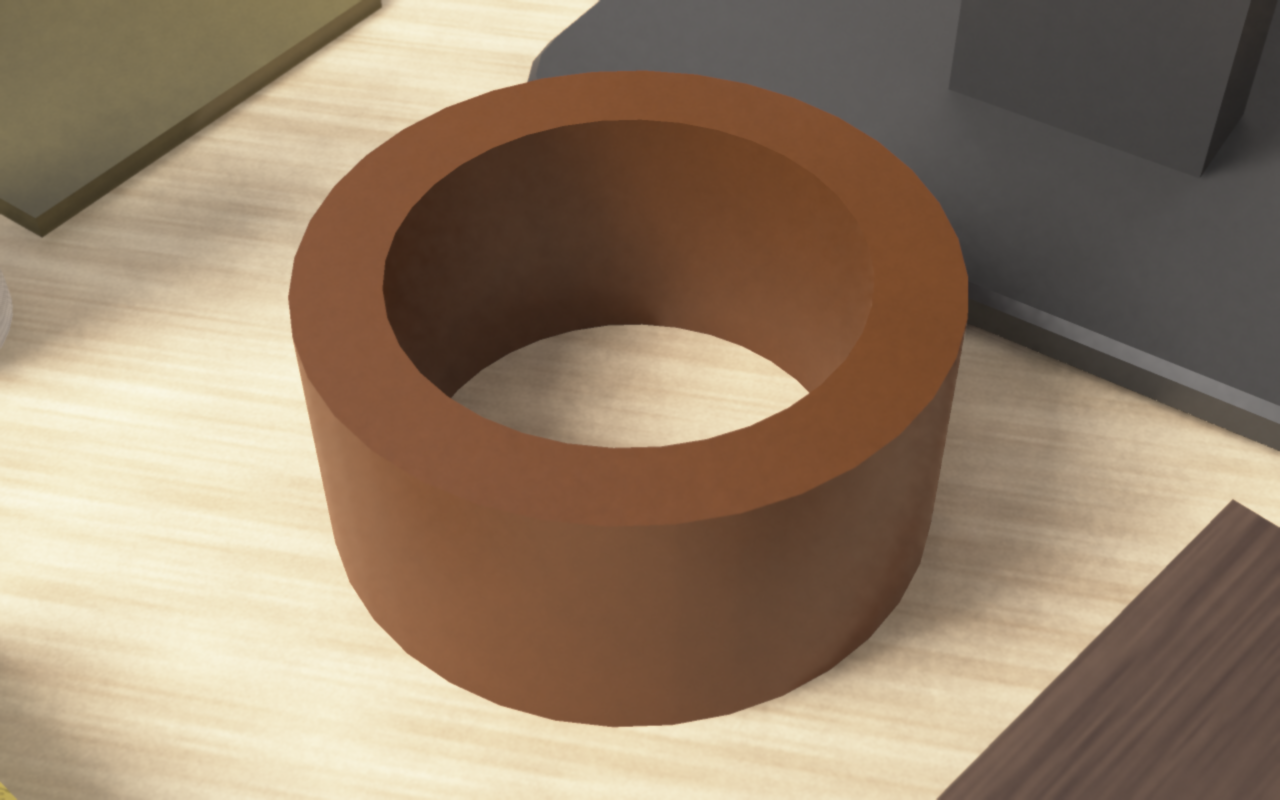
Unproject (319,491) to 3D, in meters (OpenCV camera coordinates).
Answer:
(-0.056, 0.016, 0.299)

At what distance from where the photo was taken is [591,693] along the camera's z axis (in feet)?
0.85

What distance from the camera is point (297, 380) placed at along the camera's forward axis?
31.8 cm

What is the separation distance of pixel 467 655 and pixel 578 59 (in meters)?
0.16

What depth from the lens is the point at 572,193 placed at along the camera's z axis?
0.996ft

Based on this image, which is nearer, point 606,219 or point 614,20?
point 606,219

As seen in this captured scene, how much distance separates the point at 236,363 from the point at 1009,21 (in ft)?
0.54

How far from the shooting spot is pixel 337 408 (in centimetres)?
24.7

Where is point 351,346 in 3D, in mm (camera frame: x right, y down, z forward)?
(-43, -8, 255)

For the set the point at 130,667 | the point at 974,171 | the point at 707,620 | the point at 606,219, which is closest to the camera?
the point at 707,620

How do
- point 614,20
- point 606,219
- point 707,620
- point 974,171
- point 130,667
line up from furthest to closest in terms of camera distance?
point 614,20
point 974,171
point 606,219
point 130,667
point 707,620

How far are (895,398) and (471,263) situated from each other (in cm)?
8.8

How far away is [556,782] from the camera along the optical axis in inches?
10.19

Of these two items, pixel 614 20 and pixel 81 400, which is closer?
pixel 81 400

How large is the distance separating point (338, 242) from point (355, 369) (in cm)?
2.9

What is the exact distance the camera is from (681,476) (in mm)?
237

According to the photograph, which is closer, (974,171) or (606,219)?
(606,219)

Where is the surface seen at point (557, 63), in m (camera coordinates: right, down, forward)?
(-0.018, -0.072, 0.370)

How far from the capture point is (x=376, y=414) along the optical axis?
246mm

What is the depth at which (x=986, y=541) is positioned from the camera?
0.954 feet

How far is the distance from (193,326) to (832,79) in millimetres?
142

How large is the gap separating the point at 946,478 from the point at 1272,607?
0.327 feet

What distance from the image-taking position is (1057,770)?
189 mm
